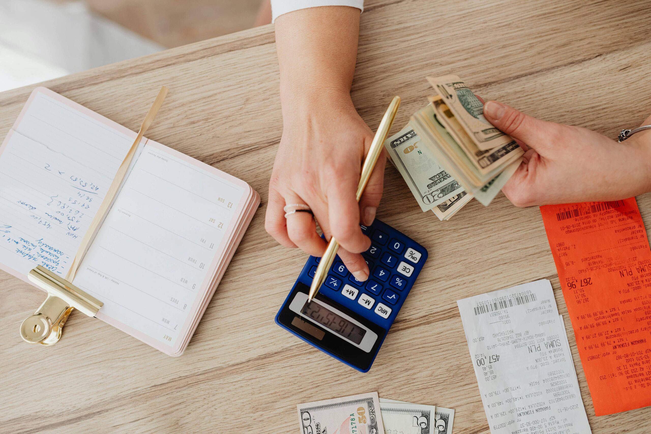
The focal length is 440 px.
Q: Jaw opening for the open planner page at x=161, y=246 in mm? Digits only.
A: 97
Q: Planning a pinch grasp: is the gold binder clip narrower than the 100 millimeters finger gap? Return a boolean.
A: True
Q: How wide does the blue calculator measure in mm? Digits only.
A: 83
